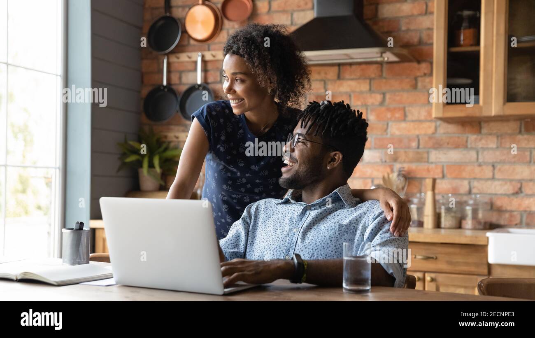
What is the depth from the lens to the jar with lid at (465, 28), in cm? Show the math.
Edges: (466, 9), (466, 46)
Physical span parallel to the image plane ~ 19.4 cm
Span in pixels = 46 - 9 = 37 px
Focal length ~ 590 px
Distance from the camera = focal length * physical span / span in pixels = 590 * 19.4 / 37 = 309.4 cm
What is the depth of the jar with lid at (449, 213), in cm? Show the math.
Edges: (449, 194), (449, 228)
Physical span parallel to the image plane ~ 18.9 cm
Span in pixels = 228 - 194 = 34 px
Distance from the camera = focal length * physical span / span in pixels = 590 * 18.9 / 34 = 328.0 cm
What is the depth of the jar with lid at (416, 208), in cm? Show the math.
Edges: (416, 193), (416, 227)
Physical span parallel to the image plane ~ 18.9 cm
Span in pixels = 227 - 193 = 34 px
Distance from the camera = focal length * physical span / span in pixels = 590 * 18.9 / 34 = 328.0 cm
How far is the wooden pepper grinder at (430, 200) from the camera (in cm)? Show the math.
Edges: (430, 177), (430, 229)
Physical span parallel to the image plane ~ 28.0 cm
Span in pixels = 229 - 177 = 52 px
Distance from the camera = focal length * physical span / span in pixels = 590 * 28.0 / 52 = 317.7 cm
